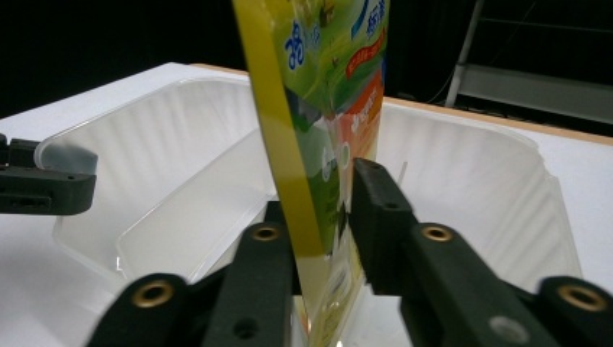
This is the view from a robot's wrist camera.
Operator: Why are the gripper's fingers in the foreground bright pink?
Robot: The gripper's fingers are black, not bright pink.
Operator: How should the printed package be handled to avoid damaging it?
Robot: Grip it gently without crushing it.
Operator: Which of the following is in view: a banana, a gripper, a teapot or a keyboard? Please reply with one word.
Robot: Gripper
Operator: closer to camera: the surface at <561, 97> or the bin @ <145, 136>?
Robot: the bin @ <145, 136>
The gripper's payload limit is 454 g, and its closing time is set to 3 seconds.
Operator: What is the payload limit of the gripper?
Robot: The payload limit of the gripper is 454 g.
